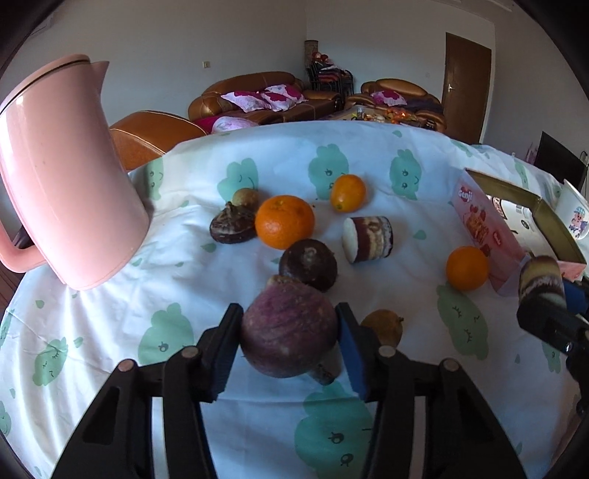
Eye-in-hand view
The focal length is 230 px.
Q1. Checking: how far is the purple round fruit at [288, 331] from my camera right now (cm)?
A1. Along the camera's viewing axis, the purple round fruit at [288, 331] is 8.7 cm out.

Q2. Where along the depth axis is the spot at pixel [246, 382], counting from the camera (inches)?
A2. In this image, the depth of the spot at pixel [246, 382] is roughly 4.3 in.

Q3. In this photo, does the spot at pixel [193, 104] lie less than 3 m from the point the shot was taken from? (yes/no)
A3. yes

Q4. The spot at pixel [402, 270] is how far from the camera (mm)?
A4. Along the camera's viewing axis, the spot at pixel [402, 270] is 159 mm out.

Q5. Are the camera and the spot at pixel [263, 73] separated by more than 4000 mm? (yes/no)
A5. no

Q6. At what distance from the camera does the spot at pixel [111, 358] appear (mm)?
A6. The camera is separated from the spot at pixel [111, 358] by 114 mm.

